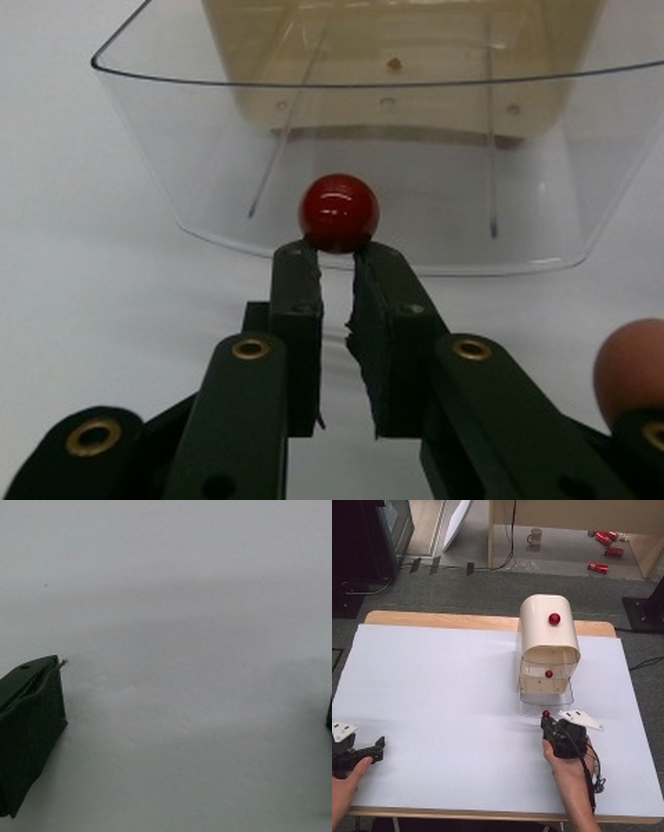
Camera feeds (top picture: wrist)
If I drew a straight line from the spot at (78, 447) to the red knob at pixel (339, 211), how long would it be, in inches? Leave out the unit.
2.5
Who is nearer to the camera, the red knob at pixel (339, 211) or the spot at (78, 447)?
spot at (78, 447)
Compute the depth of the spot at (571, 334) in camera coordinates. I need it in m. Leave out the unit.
0.146
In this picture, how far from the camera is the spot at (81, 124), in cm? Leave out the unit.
23.9
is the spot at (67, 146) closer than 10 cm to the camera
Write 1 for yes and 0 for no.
0
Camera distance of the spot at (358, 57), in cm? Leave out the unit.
24.6
